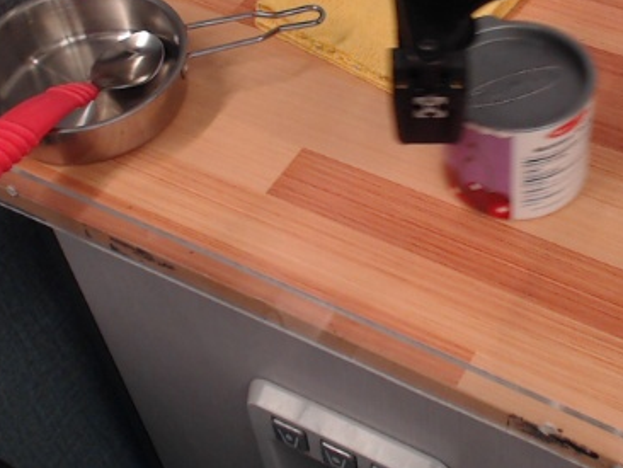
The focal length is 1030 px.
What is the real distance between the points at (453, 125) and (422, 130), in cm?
1.2
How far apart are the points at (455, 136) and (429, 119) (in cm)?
1.2
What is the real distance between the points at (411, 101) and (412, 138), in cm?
3.2
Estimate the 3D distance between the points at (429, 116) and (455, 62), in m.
0.04
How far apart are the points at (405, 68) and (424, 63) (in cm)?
1.6
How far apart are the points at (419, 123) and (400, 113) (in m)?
0.02
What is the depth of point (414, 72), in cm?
36.7
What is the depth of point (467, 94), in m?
0.38
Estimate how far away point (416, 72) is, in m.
0.37
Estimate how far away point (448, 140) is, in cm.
40.8
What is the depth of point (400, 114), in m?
0.38
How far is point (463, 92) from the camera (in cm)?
37.6
